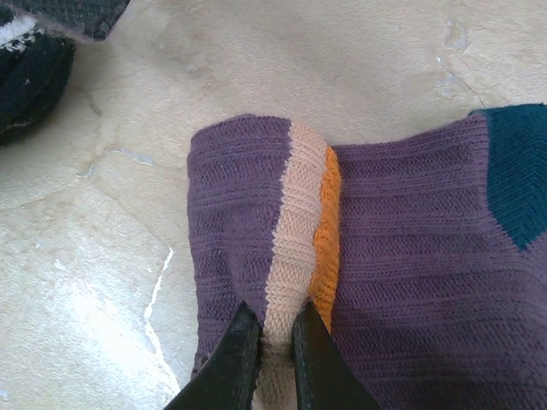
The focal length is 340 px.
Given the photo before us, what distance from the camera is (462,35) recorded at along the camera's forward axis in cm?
13.2

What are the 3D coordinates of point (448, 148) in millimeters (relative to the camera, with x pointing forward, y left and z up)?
(101, -53, 17)

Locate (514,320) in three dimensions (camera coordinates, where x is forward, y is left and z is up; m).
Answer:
(0.083, -0.061, -0.029)

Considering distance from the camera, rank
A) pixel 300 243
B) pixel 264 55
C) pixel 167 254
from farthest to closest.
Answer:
pixel 264 55 > pixel 167 254 > pixel 300 243

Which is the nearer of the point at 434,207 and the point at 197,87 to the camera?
the point at 434,207

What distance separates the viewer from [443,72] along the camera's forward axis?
12.8 centimetres

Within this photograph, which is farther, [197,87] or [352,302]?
[197,87]

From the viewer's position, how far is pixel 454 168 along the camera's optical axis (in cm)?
10.0

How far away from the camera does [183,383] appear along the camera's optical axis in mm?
103

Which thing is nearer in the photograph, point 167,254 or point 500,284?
point 500,284

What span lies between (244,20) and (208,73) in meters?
0.028

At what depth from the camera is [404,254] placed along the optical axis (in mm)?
98

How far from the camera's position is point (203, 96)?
131 mm

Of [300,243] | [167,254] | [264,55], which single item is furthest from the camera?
[264,55]

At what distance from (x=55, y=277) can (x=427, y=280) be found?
0.120 metres

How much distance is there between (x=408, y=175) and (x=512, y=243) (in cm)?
3.4

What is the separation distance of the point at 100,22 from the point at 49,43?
1.90 inches

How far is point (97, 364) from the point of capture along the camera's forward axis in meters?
0.106

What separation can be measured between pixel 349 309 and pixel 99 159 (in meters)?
0.103

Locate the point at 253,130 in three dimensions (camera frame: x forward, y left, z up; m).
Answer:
(0.089, 0.005, 0.019)

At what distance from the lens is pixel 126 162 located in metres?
0.125

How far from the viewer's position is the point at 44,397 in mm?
104

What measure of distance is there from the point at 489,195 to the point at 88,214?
131 millimetres
